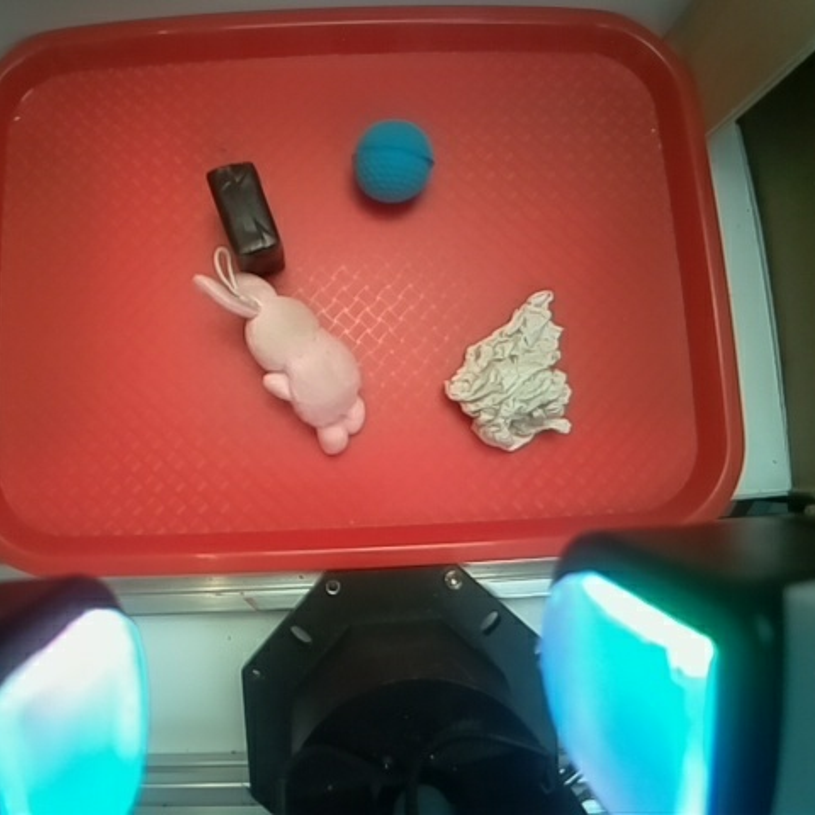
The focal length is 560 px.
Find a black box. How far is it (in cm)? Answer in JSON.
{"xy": [247, 218], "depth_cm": 25.6}
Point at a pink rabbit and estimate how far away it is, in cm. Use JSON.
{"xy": [296, 354], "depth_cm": 25.7}
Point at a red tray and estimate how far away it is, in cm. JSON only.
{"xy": [39, 493], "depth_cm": 28.8}
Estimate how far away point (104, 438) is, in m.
0.290
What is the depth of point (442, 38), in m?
0.306
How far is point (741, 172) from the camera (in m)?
0.311
